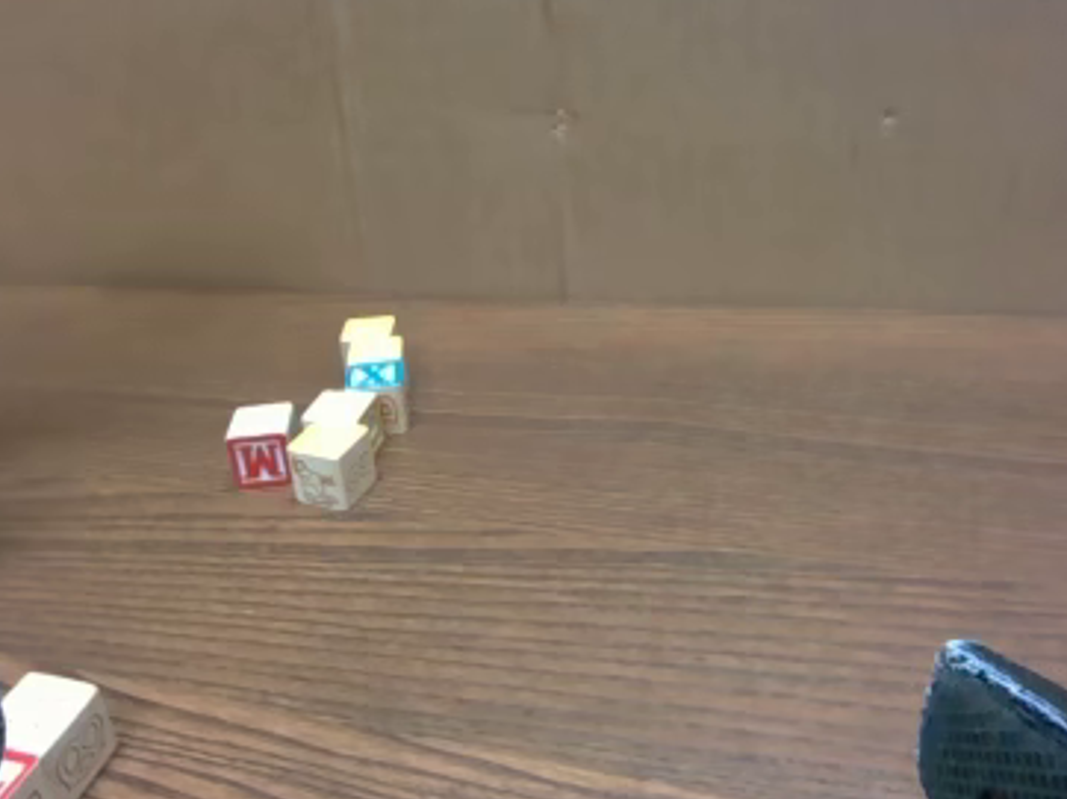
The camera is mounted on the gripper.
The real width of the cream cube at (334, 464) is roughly 3.8cm.
